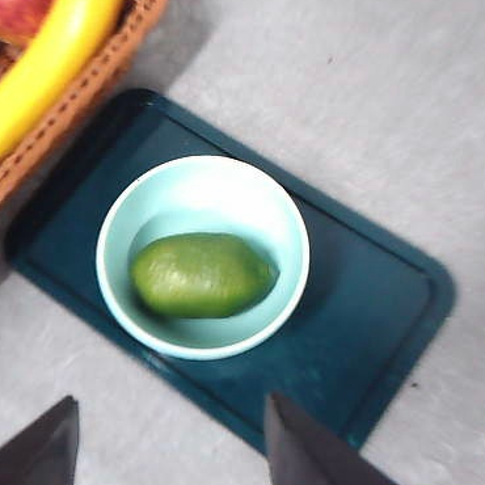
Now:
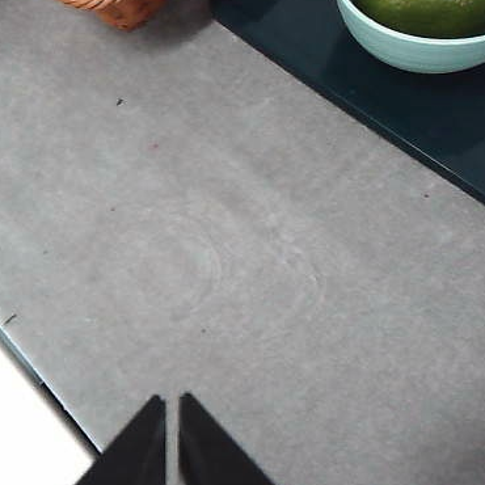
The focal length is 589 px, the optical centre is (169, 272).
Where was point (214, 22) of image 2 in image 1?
[13, 274]
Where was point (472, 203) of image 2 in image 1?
[254, 456]
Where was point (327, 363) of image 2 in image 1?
out of view
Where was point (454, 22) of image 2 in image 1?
[214, 312]
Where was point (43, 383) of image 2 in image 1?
out of view
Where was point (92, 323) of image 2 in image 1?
out of view
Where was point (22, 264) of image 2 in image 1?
out of view
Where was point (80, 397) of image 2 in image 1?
out of view
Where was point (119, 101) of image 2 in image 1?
out of view
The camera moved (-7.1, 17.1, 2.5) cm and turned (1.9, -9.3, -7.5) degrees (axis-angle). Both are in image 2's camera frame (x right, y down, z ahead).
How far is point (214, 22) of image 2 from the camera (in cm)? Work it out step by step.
In image 1: (13, 274)
Lens distortion: small
Without the rotation = (13, 274) rotated by (-1.9, 9.3, 7.5) degrees = (111, 280)
Disparity in y = 280 − 22 = 258 px
Pixels from centre = 280 − 272 = 8 px
Depth = (focal length × move down − pixels from centre × move ahead) ÷ disparity = (589 × 17.1 − 8 × 2.5) ÷ 258 = (10071.9 − 20) ÷ 258 = 10051.9 ÷ 258 = 39.0 cm
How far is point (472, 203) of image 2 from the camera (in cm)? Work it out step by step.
In image 1: (254, 456)
Lens distortion: small
Without the rotation = (254, 456) rotated by (-1.9, 9.3, 7.5) degrees = (328, 501)
Disparity in y = 501 − 203 = 298 px
Pixels from centre = 501 − 272 = 229 px
Depth = (focal length × move down − pixels from centre × move ahead) ÷ disparity = (589 × 17.1 − 229 × 2.5) ÷ 298 = (10071.9 − 572.5) ÷ 298 = 9499.4 ÷ 298 = 31.9 cm
